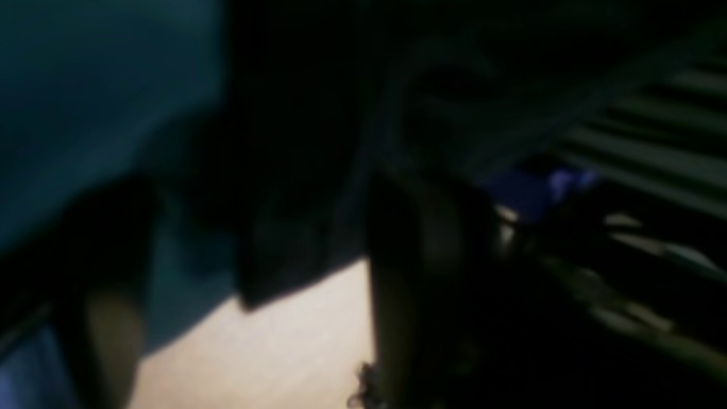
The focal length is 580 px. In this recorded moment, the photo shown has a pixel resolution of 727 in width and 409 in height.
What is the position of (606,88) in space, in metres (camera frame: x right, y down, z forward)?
(0.076, -0.036, 0.203)

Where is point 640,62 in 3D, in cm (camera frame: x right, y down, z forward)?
(8.8, -4.5, 20.9)

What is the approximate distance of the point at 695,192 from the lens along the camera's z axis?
35.1 cm

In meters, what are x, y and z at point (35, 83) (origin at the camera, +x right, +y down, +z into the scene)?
(-0.050, -0.019, 0.084)

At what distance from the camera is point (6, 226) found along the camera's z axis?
88 millimetres

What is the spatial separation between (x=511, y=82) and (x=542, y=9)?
0.021 meters

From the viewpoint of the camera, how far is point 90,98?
0.090 meters

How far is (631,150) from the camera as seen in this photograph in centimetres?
36.6

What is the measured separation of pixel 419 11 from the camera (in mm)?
136

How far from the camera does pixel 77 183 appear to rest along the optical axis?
0.307ft

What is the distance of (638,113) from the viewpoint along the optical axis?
0.357 m

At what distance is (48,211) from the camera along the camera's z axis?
0.299ft

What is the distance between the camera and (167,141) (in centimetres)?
10.4

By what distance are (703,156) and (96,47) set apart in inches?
13.18

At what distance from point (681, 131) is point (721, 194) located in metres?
0.040

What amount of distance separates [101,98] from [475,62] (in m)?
0.095

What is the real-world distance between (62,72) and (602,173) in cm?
35.9
